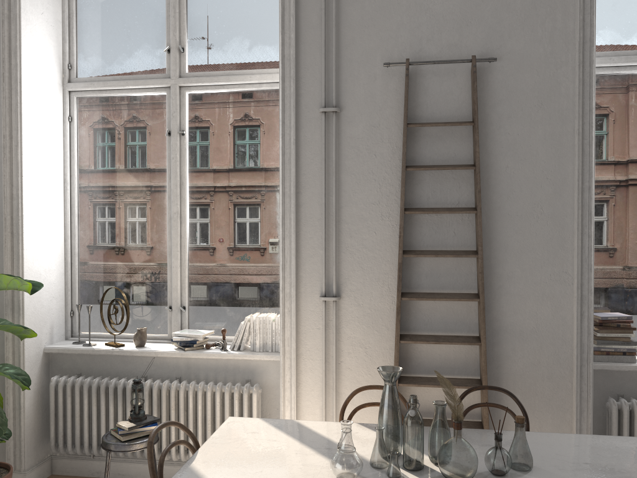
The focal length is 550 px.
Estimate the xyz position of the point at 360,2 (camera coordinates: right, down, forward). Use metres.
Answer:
(0.26, -1.48, 3.38)

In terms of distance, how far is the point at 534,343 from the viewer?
10.7ft

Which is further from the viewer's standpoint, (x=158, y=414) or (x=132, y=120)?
(x=132, y=120)

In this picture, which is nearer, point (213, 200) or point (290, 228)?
point (290, 228)

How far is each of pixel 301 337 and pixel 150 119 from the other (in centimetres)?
202

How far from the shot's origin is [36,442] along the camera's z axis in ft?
12.8

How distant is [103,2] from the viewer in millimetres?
4174

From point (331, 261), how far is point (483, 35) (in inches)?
63.8

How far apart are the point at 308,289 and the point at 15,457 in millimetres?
2352

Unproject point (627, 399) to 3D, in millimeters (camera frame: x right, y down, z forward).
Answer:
(1935, 976, 3450)

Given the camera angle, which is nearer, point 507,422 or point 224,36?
point 507,422

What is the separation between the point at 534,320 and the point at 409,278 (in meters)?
0.77

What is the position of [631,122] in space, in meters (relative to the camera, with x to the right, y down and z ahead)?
(2.06, -0.80, 3.64)

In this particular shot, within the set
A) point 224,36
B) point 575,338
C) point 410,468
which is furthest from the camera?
point 224,36

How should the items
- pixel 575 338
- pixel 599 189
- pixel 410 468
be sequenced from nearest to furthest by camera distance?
pixel 410 468, pixel 575 338, pixel 599 189

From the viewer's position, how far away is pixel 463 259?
332cm

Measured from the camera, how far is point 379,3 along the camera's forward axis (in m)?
3.36

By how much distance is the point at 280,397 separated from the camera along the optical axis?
3.50 meters

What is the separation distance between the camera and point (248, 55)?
4013mm

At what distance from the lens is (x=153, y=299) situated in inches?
164

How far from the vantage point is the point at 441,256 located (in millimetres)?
3238

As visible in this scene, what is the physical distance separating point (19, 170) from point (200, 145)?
48.2 inches

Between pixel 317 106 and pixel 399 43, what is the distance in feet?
2.03
